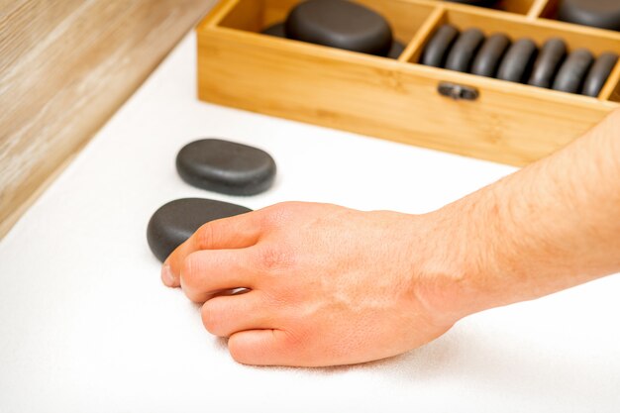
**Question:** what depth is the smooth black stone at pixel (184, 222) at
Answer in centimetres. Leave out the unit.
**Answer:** 68.8

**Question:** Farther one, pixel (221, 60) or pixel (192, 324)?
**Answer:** pixel (221, 60)

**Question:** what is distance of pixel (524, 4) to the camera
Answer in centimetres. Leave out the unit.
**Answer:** 89.4

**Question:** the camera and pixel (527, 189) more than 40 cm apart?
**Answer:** yep

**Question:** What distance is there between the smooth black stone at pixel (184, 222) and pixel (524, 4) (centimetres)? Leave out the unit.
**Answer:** 32.1

